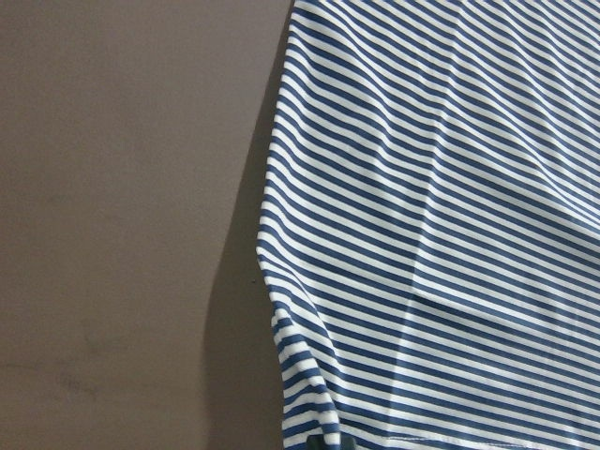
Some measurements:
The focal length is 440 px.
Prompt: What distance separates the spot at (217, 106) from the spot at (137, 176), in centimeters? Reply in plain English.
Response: 4.6 cm or so.

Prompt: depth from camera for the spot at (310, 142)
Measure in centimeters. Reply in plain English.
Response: About 20.2 cm.

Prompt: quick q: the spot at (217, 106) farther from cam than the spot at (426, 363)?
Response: No.

